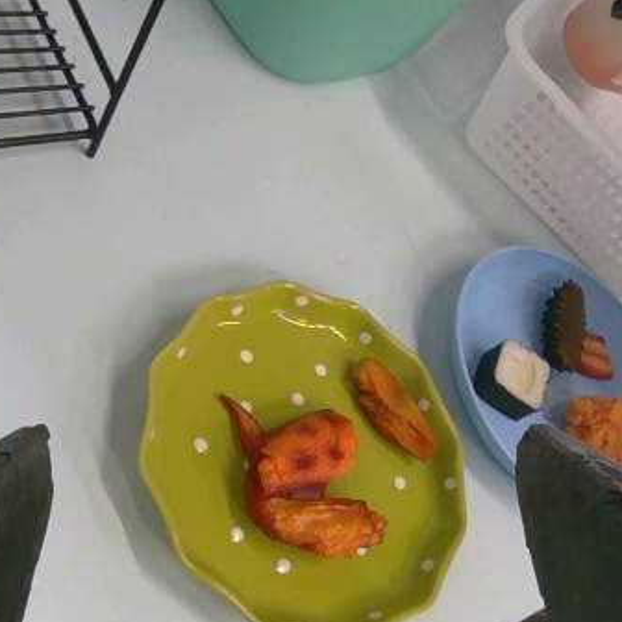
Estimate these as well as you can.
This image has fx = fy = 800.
What's the green plate at (271, 343)'s width in centimetres? Answer: 19.0
Which object, the green plate at (271, 343) or the blue plate at (511, 282), has more distance to the camera? Answer: blue plate
Between the blue plate at (511, 282) and the green plate at (271, 343), what's the distance in centimetres? Answer: 21.2
